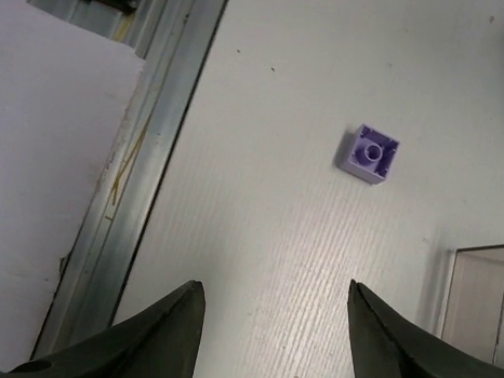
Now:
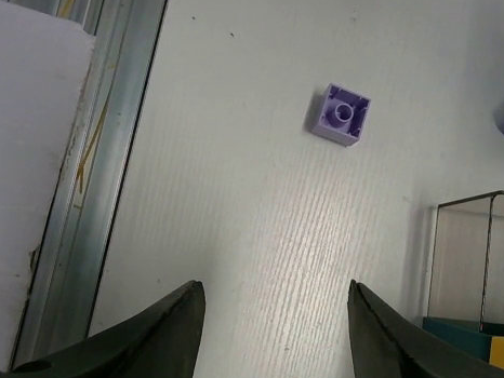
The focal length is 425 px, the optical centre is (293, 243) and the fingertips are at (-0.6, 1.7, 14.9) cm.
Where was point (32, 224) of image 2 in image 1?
[66, 231]
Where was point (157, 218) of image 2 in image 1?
[184, 235]
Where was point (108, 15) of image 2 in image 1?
[159, 42]
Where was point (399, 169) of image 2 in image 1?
[422, 211]
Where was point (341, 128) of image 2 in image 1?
[369, 167]
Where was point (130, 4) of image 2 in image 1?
[179, 33]
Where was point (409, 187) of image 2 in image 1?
[430, 229]
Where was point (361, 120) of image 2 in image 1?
[389, 161]
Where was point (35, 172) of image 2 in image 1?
[73, 182]
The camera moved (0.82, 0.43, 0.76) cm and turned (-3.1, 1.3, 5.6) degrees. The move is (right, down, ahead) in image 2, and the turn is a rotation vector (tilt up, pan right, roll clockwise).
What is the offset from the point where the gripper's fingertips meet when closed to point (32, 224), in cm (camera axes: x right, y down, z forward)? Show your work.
In image 1: (66, 231)
Lens distortion: small
Corrected for the turn = (66, 231) rotated by (3.1, -1.3, -5.6) degrees = (52, 231)
Shift in x = 52 - 32 = 20 px
Pixels from centre = 52 - 293 = -241 px
Depth = (focal length × move right - pixels from centre × move ahead) / shift = (425 × 0.82 - (-241) × 0.76) / 20 = (348.5 - (-183.16)) / 20 = 531.66 / 20 = 26.6 cm
Right of the camera ≈ -16.5 cm
Down from the camera ≈ -1.3 cm
Offset = (right, down, depth) - fingertips = (-16.5, -1.3, 26.6) - (-0.6, 1.7, 14.9) = (-15.9, -3.0, 11.7) cm
Is that point where the fingertips would close? no
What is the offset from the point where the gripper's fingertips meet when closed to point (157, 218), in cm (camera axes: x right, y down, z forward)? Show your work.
In image 1: (184, 235)
Lens distortion: small
Corrected for the turn = (184, 235) rotated by (3.1, -1.3, -5.6) degrees = (172, 223)
Shift in x = 172 - 157 = 15 px
Pixels from centre = 172 - 293 = -121 px
Depth = (focal length × move right - pixels from centre × move ahead) / shift = (425 × 0.82 - (-121) × 0.76) / 15 = (348.5 - (-91.96)) / 15 = 440.46 / 15 = 29.4 cm
Right of the camera = (x - centre x) × depth / focal length = (157 - 293) × 29.4 / 425 = -9.4 cm
Down from the camera = (y - centre y) × depth / focal length = (218 - 243) × 29.4 / 425 = -1.7 cm
Offset = (right, down, depth) - fingertips = (-9.4, -1.7, 29.4) - (-0.6, 1.7, 14.9) = (-8.8, -3.4, 14.5) cm
Is that point where the fingertips would close? no
